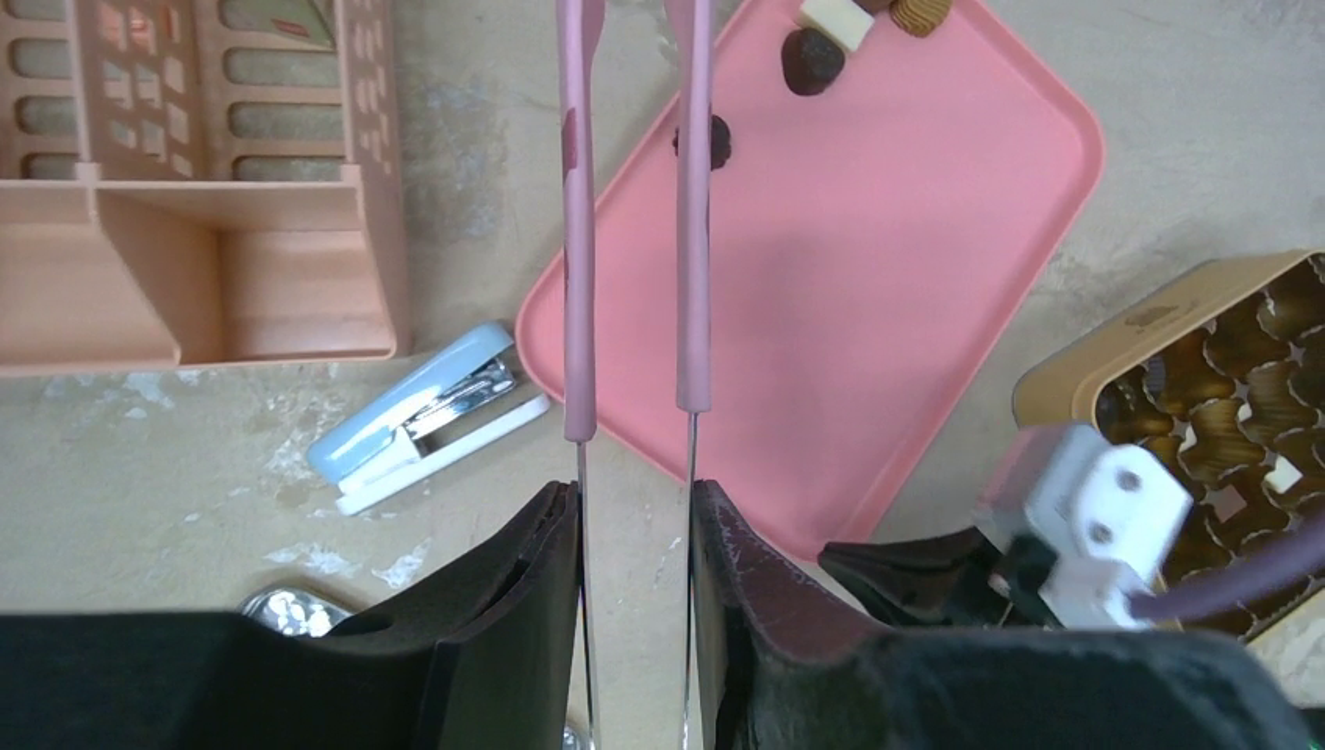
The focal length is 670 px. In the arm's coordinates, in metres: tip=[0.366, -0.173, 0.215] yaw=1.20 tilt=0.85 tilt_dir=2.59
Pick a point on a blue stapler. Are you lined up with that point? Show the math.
Blue stapler: at (430, 419)
Where the gripper would land, going straight down: (575, 430)
Offset right in the picture ≈ -0.068 m
Offset up in the picture ≈ 0.008 m
Picture right, in the arm's axes = (cos(yaw), sin(yaw)) = (cos(1.20), sin(1.20)) = (0.362, 0.932)
Picture up, in the arm's axes = (-sin(yaw), cos(yaw)) = (-0.932, 0.362)
Move = offset right * picture right + offset up * picture up = -0.068 * (0.362, 0.932) + 0.008 * (-0.932, 0.362) = (-0.032, -0.060) m
New position = tip + move = (0.366, -0.173) + (-0.032, -0.060) = (0.334, -0.233) m
Distance to move = sqrt((-0.032)^2 + (-0.060)^2) = 0.068 m
Lined up (within 0.02 m)? 0.068 >= 0.02, so no
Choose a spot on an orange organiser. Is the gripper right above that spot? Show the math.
Orange organiser: at (203, 282)
Where the gripper would land, going straight down: (575, 430)
Offset right in the picture ≈ -0.161 m
Offset up in the picture ≈ 0.067 m
Picture right, in the arm's axes = (cos(yaw), sin(yaw)) = (cos(1.20), sin(1.20)) = (0.362, 0.932)
Picture up, in the arm's axes = (-sin(yaw), cos(yaw)) = (-0.932, 0.362)
Move = offset right * picture right + offset up * picture up = -0.161 * (0.362, 0.932) + 0.067 * (-0.932, 0.362) = (-0.121, -0.126) m
New position = tip + move = (0.366, -0.173) + (-0.121, -0.126) = (0.245, -0.299) m
Distance to move = sqrt((-0.121)^2 + (-0.126)^2) = 0.175 m
Lined up (within 0.02 m)? 0.175 >= 0.02, so no
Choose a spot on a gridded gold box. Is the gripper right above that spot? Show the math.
Gridded gold box: at (1083, 375)
Where the gripper would land, going straight down: (575, 430)
Offset right in the picture ≈ 0.265 m
Offset up in the picture ≈ 0.029 m
Picture right, in the arm's axes = (cos(yaw), sin(yaw)) = (cos(1.20), sin(1.20)) = (0.362, 0.932)
Picture up, in the arm's axes = (-sin(yaw), cos(yaw)) = (-0.932, 0.362)
Move = offset right * picture right + offset up * picture up = 0.265 * (0.362, 0.932) + 0.029 * (-0.932, 0.362) = (0.069, 0.257) m
New position = tip + move = (0.366, -0.173) + (0.069, 0.257) = (0.435, 0.084) m
Distance to move = sqrt(0.069^2 + 0.257^2) = 0.266 m
Lined up (within 0.02 m)? 0.266 >= 0.02, so no
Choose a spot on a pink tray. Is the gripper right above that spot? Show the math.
Pink tray: at (875, 297)
Where the gripper would land, going straight down: (575, 430)
Offset right in the picture ≈ 0.164 m
Offset up in the picture ≈ 0.072 m
Picture right, in the arm's axes = (cos(yaw), sin(yaw)) = (cos(1.20), sin(1.20)) = (0.362, 0.932)
Picture up, in the arm's axes = (-sin(yaw), cos(yaw)) = (-0.932, 0.362)
Move = offset right * picture right + offset up * picture up = 0.164 * (0.362, 0.932) + 0.072 * (-0.932, 0.362) = (-0.008, 0.179) m
New position = tip + move = (0.366, -0.173) + (-0.008, 0.179) = (0.358, 0.006) m
Distance to move = sqrt((-0.008)^2 + 0.179^2) = 0.179 m
Lined up (within 0.02 m)? 0.179 >= 0.02, so no
